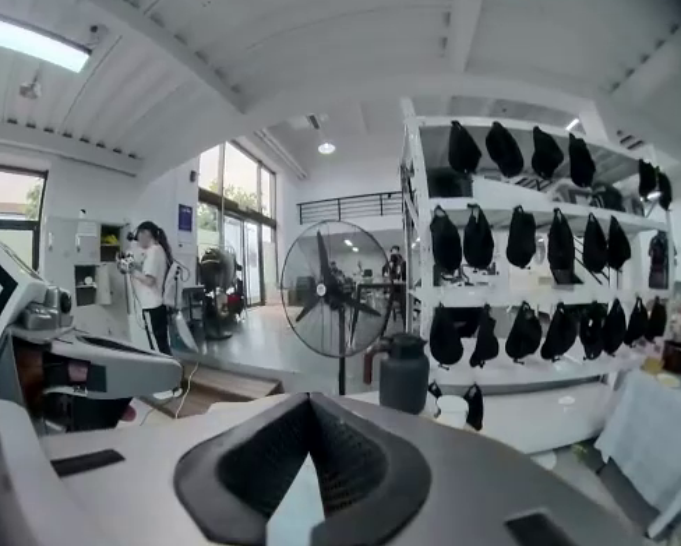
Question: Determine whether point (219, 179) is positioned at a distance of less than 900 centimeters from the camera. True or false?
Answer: true

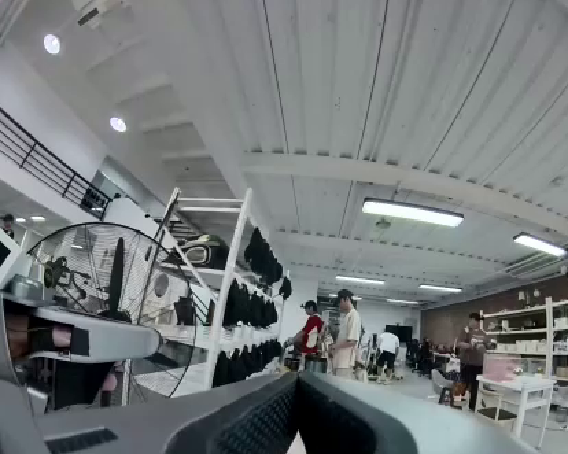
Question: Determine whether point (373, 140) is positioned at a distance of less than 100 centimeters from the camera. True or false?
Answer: false

